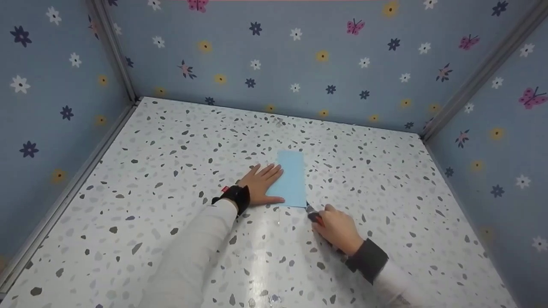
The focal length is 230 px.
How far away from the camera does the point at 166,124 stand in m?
0.76

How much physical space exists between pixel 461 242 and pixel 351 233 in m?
0.40

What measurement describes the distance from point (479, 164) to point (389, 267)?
593mm

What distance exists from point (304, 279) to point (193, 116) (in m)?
0.63

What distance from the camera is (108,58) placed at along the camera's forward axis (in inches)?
27.74

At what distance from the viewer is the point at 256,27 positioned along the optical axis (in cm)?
68.1

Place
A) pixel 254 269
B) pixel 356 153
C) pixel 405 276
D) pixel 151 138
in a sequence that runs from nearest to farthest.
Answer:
pixel 405 276 < pixel 254 269 < pixel 151 138 < pixel 356 153

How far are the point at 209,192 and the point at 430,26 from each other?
81.4cm

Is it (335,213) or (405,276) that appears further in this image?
(335,213)

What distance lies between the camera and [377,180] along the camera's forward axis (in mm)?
746

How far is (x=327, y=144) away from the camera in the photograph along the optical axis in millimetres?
825

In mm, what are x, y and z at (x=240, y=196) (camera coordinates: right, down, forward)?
(-93, 92, 523)

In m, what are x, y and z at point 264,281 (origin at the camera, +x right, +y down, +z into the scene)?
(-0.035, 0.275, 0.497)

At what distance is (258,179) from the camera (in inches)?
25.10

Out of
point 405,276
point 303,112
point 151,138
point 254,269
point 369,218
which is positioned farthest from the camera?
point 303,112

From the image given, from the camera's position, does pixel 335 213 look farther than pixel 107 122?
No

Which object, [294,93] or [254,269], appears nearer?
[254,269]

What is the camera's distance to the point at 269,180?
2.158 feet

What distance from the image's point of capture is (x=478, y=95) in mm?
786

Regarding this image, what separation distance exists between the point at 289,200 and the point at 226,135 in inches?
12.61

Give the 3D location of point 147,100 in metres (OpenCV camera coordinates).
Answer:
(-0.480, -0.204, 0.817)

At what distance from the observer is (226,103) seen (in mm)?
876

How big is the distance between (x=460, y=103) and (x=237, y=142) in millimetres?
836
